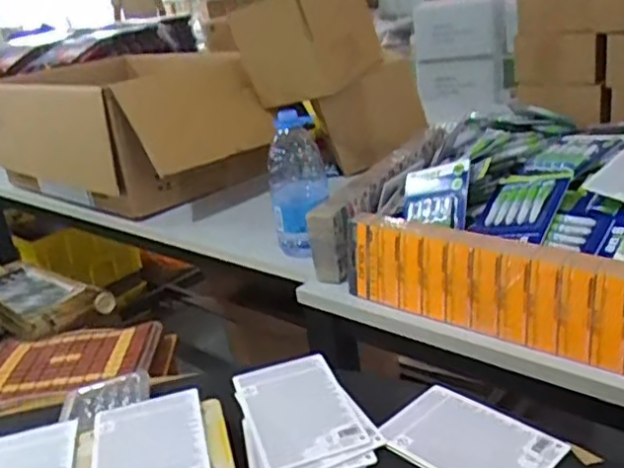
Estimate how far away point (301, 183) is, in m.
1.097
